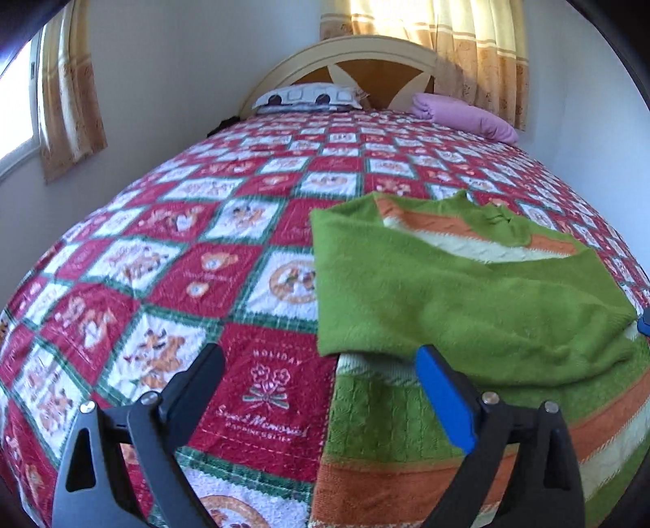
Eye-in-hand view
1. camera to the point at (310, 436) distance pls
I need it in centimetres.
approximately 11.5 centimetres
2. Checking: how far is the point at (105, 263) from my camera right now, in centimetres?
approximately 23.5 centimetres
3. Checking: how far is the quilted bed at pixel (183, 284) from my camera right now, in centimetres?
approximately 20.7 centimetres
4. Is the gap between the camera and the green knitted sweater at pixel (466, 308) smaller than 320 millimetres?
yes
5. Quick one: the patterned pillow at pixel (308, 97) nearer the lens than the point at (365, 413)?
no
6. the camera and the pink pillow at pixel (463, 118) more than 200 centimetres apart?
no
